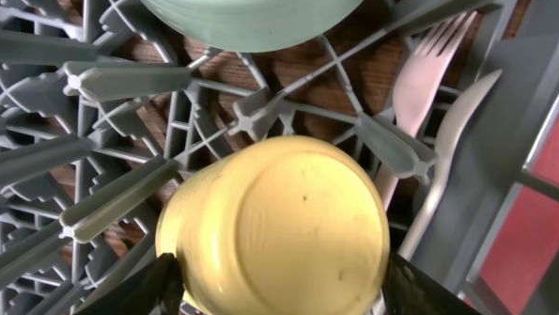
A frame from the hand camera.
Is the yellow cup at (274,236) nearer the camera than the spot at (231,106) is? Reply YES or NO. YES
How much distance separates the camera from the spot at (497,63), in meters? roughly 0.133 meters
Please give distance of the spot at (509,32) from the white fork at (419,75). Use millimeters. roughly 44 millimeters
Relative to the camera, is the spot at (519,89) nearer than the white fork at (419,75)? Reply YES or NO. YES
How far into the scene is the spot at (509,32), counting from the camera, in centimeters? roughly 13.8 centimeters
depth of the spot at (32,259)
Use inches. roughly 6.6 inches
